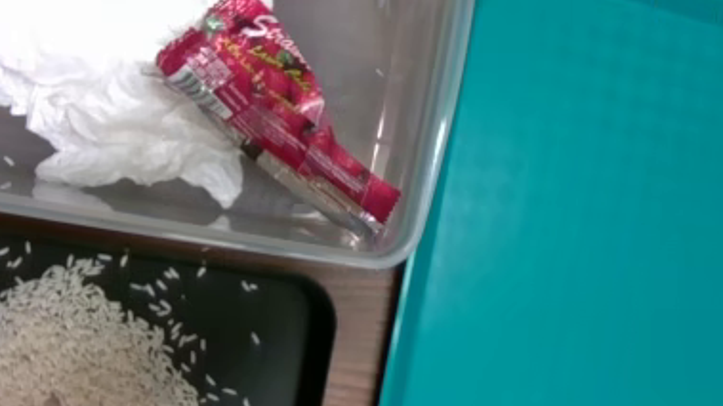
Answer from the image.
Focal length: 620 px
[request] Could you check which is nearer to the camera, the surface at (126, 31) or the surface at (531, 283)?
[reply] the surface at (126, 31)
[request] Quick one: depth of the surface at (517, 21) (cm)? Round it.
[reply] 37 cm
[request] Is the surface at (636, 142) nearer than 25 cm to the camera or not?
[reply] no
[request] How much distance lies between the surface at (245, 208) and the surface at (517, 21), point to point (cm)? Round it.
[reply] 19 cm
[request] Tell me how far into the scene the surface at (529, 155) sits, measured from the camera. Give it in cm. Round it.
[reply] 37 cm
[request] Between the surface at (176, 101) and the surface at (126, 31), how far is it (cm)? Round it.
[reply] 4 cm
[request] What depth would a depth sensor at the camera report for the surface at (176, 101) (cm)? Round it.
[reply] 32 cm
